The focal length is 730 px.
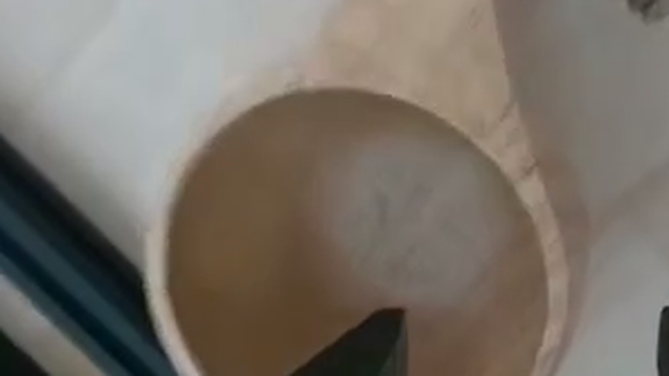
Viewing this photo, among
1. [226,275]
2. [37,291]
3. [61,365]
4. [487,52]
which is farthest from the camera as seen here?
[61,365]

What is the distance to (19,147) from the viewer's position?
24.1 centimetres

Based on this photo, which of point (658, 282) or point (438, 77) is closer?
point (438, 77)

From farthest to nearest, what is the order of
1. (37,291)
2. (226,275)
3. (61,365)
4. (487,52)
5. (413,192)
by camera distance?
(61,365)
(37,291)
(413,192)
(226,275)
(487,52)

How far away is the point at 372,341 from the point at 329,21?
65 mm

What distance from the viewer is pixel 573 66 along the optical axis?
18.1cm

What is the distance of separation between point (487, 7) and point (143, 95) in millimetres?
126

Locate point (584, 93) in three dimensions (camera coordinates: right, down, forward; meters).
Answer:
(0.065, -0.025, 0.182)

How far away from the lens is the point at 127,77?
223 millimetres

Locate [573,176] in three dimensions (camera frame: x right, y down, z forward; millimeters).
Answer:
(64, -3, 187)

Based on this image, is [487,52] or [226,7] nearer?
[487,52]

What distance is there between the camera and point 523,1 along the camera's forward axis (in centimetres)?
18.2

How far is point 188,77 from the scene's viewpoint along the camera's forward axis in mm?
217

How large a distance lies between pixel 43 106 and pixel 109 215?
3.6 centimetres

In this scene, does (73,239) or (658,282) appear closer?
(658,282)

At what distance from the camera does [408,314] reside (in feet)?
0.692

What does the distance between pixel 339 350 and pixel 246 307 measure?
0.092m

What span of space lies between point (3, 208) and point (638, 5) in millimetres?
185

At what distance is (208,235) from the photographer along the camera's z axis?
16.7 centimetres

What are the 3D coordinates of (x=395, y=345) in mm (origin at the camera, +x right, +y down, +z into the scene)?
(8, 20, 91)

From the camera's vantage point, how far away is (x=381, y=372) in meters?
0.084

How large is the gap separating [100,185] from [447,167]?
106 millimetres

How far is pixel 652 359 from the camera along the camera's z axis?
190 millimetres
